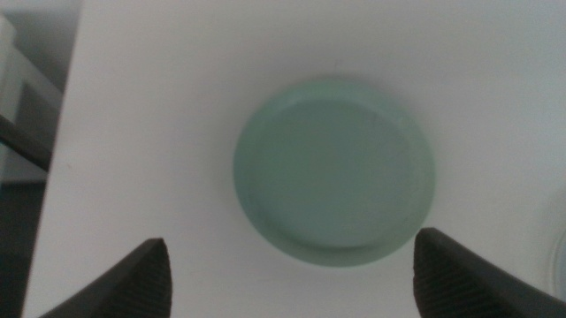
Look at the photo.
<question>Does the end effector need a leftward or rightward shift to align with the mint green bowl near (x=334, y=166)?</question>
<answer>Right.</answer>
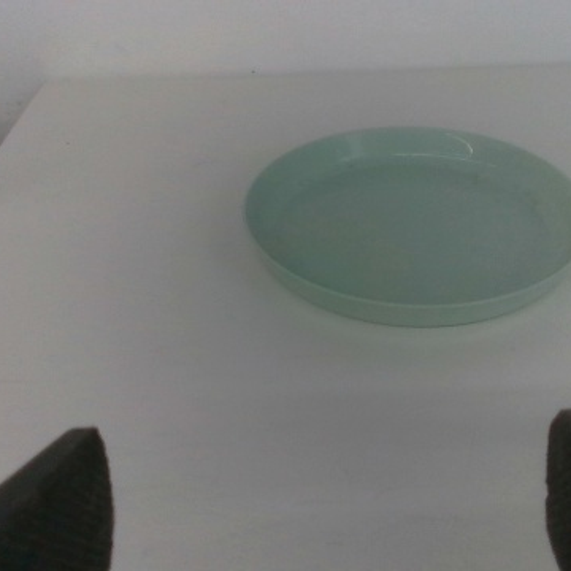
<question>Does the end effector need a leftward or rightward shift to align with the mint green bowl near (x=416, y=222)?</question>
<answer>Right.</answer>
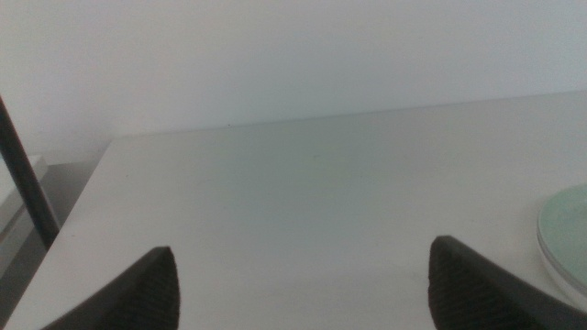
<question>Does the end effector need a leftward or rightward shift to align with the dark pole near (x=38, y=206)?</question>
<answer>Left.</answer>
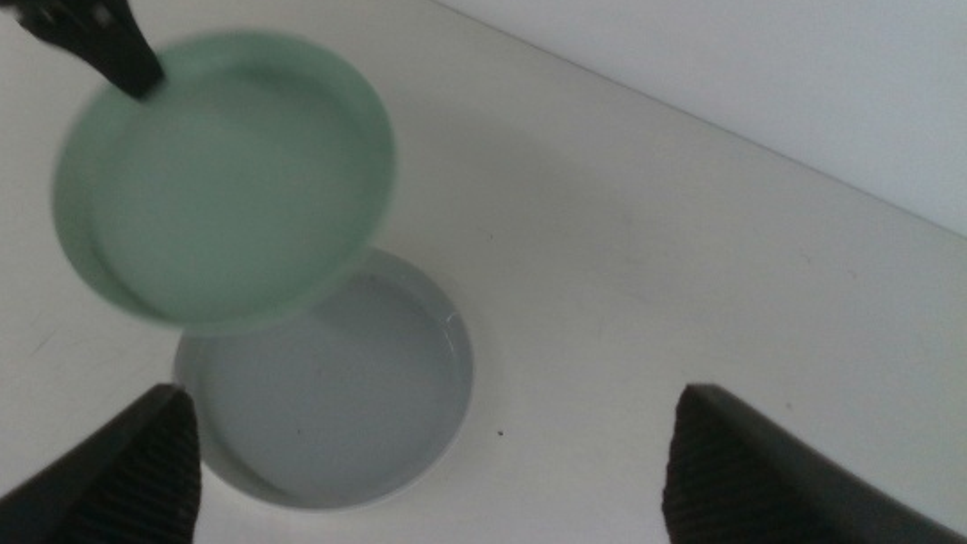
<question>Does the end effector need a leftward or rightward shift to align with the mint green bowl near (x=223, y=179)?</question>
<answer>Left.</answer>
